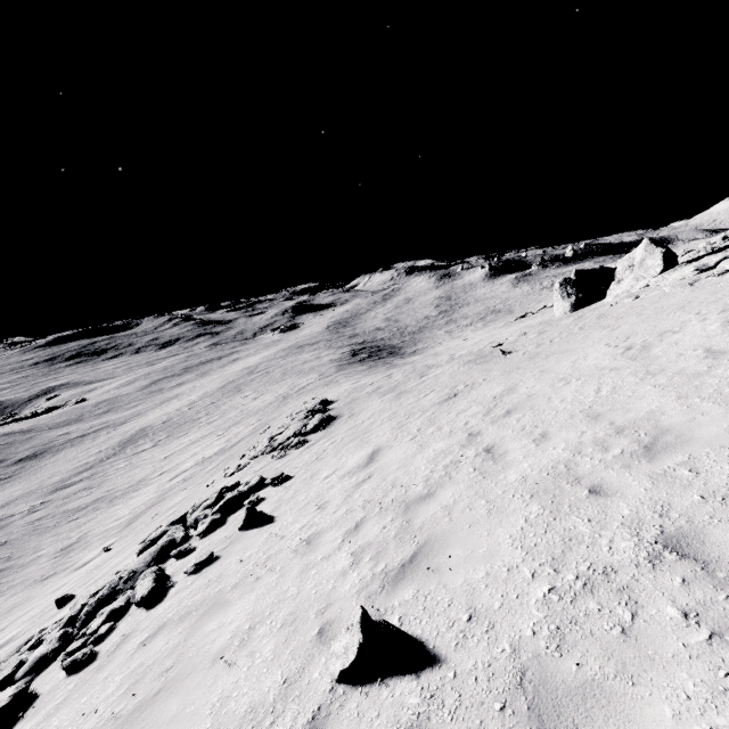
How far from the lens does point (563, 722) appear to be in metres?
2.76

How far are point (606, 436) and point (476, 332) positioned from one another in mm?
45094

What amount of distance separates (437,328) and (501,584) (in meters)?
65.9

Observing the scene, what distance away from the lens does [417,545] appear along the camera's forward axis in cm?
570

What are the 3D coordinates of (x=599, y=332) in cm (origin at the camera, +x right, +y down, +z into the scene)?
(933, -129, 1446)

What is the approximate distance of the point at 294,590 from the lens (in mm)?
6082

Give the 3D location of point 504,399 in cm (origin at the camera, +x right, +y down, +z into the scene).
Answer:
(426, 106, 1113)

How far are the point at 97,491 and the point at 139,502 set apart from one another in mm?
6990

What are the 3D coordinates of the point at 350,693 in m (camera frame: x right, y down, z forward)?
(-0.15, 3.44, 3.82)

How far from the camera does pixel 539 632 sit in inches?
138

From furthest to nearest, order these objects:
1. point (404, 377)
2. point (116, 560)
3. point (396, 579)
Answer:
point (404, 377)
point (116, 560)
point (396, 579)

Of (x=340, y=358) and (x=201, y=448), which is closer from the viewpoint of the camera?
(x=201, y=448)

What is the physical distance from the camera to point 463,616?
160 inches

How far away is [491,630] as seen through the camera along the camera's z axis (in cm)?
375

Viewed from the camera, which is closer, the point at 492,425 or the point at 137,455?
the point at 492,425

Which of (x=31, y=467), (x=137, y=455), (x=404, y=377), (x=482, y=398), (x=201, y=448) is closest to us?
(x=482, y=398)

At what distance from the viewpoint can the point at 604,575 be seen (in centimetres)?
381

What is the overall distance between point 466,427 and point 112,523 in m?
22.5

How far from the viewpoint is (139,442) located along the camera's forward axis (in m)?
38.2

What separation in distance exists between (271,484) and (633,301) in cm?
1829

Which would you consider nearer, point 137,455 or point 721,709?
point 721,709

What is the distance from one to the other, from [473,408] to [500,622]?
8.04 meters

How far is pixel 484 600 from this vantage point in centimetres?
414
